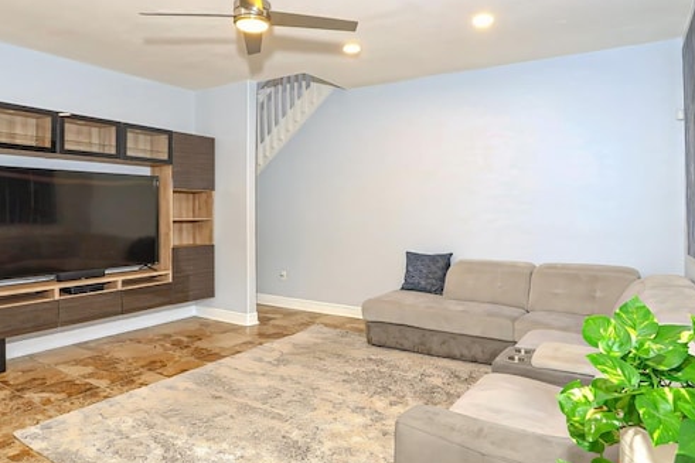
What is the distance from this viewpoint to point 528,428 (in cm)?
179

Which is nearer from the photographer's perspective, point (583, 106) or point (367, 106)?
point (583, 106)

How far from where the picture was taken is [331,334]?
16.1 ft

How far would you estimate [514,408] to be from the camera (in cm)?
196

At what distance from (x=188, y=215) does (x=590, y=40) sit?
15.1 ft

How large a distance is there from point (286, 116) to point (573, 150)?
3574mm

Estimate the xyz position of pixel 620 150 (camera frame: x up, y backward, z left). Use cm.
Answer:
(73, -414, -248)

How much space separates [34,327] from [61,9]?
2.53 meters

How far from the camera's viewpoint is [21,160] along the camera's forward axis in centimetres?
415

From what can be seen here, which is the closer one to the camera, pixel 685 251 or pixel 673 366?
pixel 673 366

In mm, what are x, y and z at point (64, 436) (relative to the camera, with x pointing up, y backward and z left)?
(-1170, -2690, 1618)

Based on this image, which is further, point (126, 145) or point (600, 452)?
point (126, 145)

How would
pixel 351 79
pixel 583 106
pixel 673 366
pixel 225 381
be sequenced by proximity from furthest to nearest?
pixel 351 79, pixel 583 106, pixel 225 381, pixel 673 366

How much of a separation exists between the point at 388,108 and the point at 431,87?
562 mm

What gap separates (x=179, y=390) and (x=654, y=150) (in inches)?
172

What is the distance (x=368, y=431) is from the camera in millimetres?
2748

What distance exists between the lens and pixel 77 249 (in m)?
4.36

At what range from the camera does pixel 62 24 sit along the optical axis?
3.52 m

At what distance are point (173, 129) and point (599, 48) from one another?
4590mm

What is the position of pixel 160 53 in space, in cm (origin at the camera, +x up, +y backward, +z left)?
(164, -418, 171)

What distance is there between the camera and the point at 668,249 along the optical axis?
3973 millimetres

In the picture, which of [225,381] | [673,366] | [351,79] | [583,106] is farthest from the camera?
[351,79]

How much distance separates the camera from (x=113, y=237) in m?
4.65
